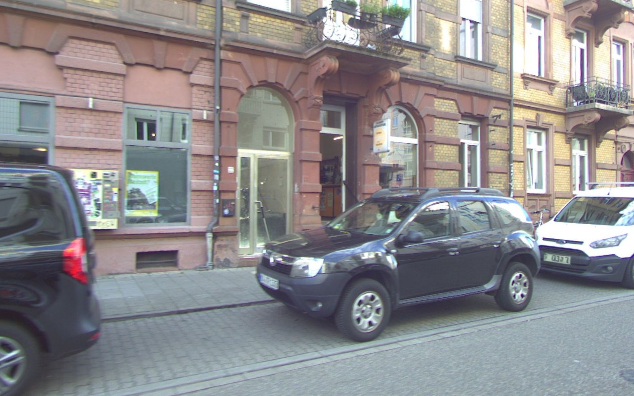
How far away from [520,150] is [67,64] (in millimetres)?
12661

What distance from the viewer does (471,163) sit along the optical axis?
1360 cm

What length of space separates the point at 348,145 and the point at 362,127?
673mm

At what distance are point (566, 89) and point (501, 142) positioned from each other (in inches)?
149

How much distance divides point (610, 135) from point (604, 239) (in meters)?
11.0

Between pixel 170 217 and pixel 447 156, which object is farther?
pixel 447 156

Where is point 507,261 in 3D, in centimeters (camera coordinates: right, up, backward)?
(265, -85, -613)

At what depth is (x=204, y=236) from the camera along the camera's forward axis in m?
8.49

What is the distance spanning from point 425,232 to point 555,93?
11.9 meters

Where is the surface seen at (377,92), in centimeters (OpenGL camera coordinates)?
(146, 250, -1053)

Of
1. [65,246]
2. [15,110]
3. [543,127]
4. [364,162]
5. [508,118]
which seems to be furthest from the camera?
[543,127]

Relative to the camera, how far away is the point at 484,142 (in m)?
13.2

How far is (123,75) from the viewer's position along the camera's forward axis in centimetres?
789

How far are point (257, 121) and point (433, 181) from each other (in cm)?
525

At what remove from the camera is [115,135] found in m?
7.77

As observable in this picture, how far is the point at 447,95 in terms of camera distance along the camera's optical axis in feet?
40.4

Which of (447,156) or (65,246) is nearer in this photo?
(65,246)

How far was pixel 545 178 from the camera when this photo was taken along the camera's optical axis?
14.7m

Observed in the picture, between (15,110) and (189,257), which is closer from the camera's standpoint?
(189,257)

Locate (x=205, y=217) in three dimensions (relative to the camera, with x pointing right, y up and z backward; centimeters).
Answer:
(-230, -38, -869)

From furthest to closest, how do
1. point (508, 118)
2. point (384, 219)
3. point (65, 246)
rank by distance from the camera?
1. point (508, 118)
2. point (384, 219)
3. point (65, 246)

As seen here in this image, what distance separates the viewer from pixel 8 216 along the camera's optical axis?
3192 mm

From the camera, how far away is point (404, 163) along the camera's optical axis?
12290 mm
